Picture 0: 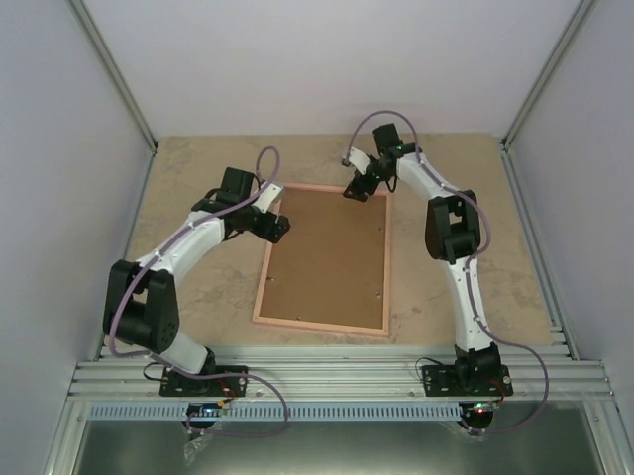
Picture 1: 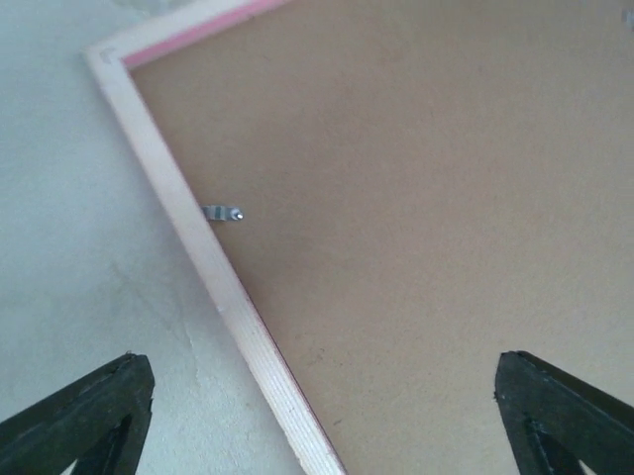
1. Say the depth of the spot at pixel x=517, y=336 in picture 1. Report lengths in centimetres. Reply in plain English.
The camera sees the spot at pixel x=517, y=336 in picture 1 at a depth of 20.1cm.
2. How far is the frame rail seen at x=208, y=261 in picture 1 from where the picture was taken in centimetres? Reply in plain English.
The distance between the lens and the frame rail seen at x=208, y=261 in picture 1 is 19.2cm.
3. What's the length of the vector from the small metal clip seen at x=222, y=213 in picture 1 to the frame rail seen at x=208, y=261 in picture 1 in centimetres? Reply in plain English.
The straight-line distance between the small metal clip seen at x=222, y=213 in picture 1 and the frame rail seen at x=208, y=261 in picture 1 is 2.8cm.
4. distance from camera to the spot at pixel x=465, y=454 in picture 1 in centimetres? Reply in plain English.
From the lens, the spot at pixel x=465, y=454 in picture 1 is about 18.9cm away.
